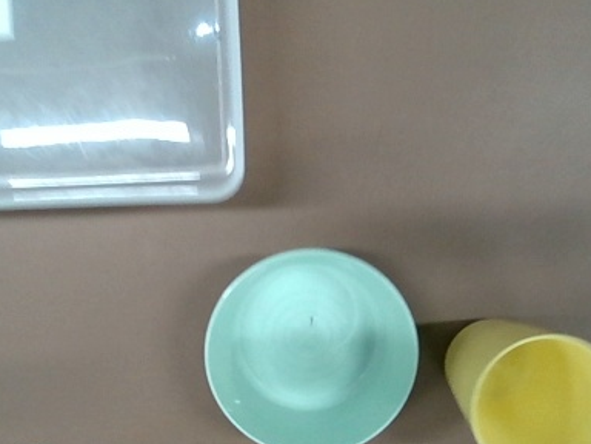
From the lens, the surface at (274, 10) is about 36 centimeters away.
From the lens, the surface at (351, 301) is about 37 centimeters away.
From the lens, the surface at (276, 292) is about 37 centimeters away.
